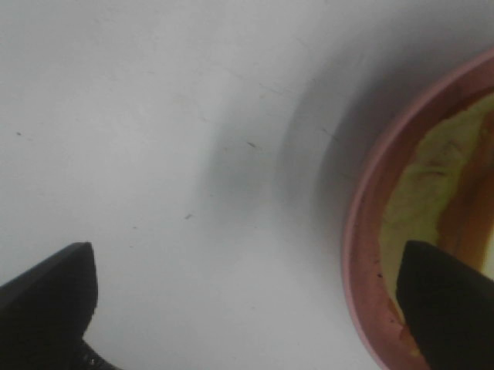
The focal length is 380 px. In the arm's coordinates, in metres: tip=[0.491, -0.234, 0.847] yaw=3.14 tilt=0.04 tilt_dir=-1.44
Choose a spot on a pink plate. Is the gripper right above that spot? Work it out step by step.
Pink plate: at (378, 327)
Spot straight below the gripper: (244, 171)
Error right in the image ≈ 0.074 m
Error up in the image ≈ -0.081 m
Image right, in the arm's axes = (cos(yaw), sin(yaw)) = (cos(3.14), sin(3.14)) = (-1.000, 0.002)
Image up, in the arm's axes = (-sin(yaw), cos(yaw)) = (-0.002, -1.000)
Move = error right × image right + error up × image up = 0.074 × (-1.000, 0.002) + (-0.081) × (-0.002, -1.000) = (-0.074, 0.081) m
Target = tip + move = (0.491, -0.234) + (-0.074, 0.081) = (0.417, -0.153) m
Distance to move = √((-0.074)² + 0.081²) = 0.110 m
Lined up (within 0.02 m)? 0.110 ≥ 0.02, so no
